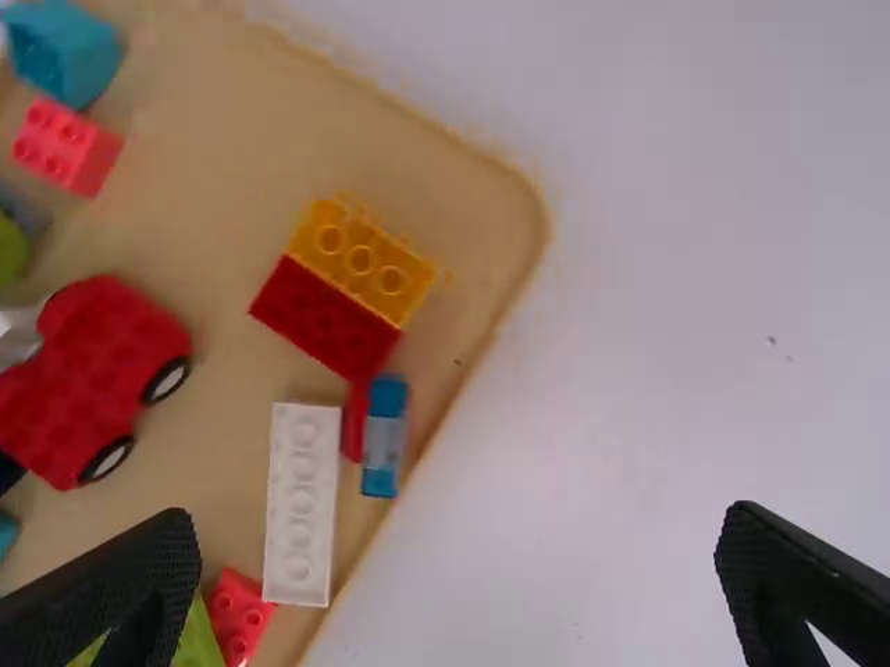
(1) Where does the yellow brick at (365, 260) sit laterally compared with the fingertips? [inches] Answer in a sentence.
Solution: The left-right offset of the yellow brick at (365, 260) with respect to the end effector is 1.7 in to the left.
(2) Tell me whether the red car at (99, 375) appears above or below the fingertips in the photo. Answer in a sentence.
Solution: In the photo, the red car at (99, 375) is above the fingertips.
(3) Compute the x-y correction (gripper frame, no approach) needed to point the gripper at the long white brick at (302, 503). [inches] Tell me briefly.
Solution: Go 2.9 in to the left and 4.3 in down.
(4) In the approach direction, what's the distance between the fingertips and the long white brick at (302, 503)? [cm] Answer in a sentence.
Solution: Along where the gripper points, the separation between its tips and the long white brick at (302, 503) is 12.5 cm.
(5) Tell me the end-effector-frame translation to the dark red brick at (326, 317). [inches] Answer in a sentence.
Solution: Move the gripper 2.3 in to the left, 1.0 in down and 6.1 in forward.
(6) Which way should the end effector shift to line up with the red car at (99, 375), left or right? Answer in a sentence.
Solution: In the photo, the red car at (99, 375) is found to the left of the gripper.
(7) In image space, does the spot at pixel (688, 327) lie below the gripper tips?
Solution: Nope.
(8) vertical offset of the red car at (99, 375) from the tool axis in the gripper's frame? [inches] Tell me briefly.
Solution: Move 2.0 in down.
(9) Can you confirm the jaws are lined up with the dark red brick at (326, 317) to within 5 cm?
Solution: Nope
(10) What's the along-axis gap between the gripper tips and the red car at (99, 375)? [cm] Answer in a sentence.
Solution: The remaining forward travel before the fingers are even with the red car at (99, 375) is 14.5 cm.
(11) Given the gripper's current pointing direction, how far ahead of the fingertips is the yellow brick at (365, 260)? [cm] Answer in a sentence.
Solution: For the fingertips to be even with the yellow brick at (365, 260), the arm must advance 16.6 cm.
